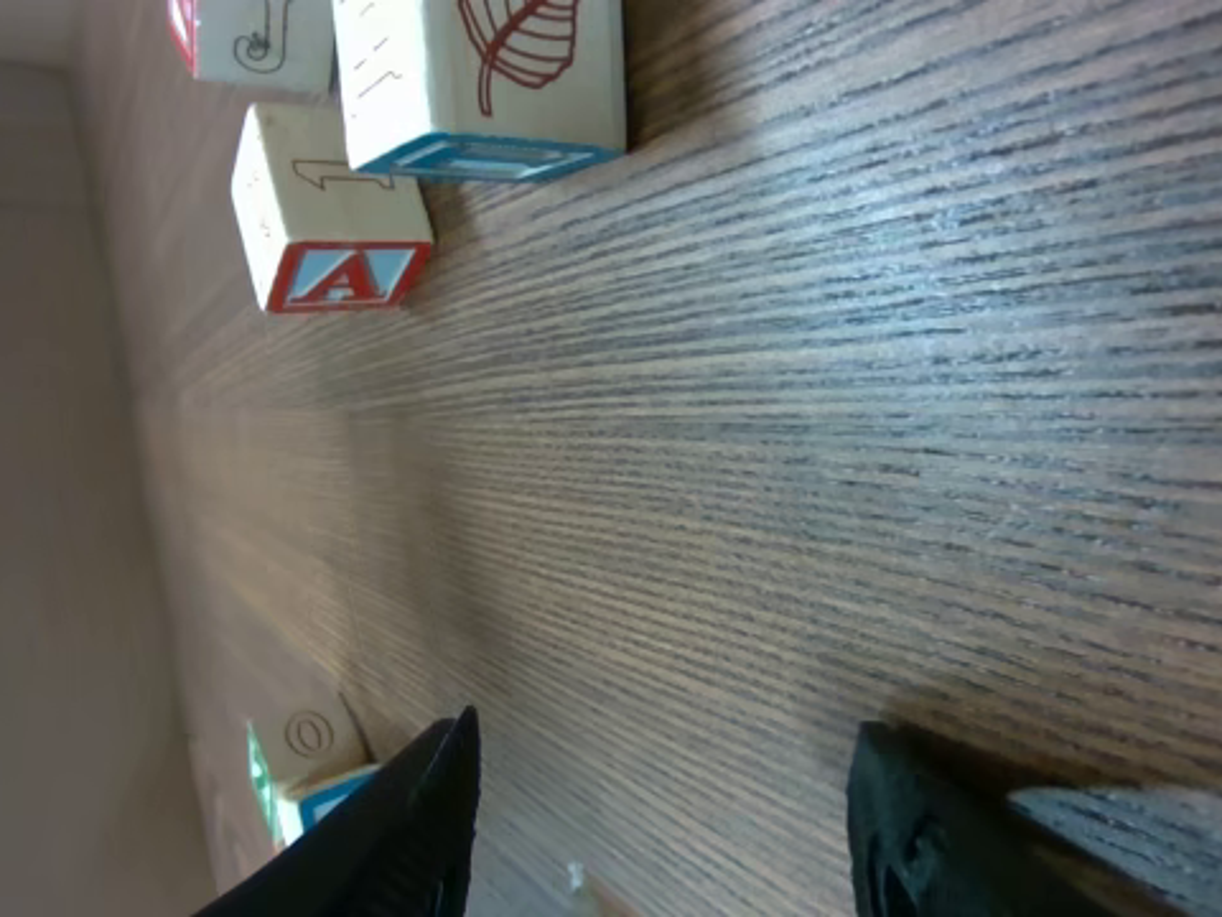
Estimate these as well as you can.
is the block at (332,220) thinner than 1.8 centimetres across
No.

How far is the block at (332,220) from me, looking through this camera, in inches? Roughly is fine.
I'd say 6 inches.

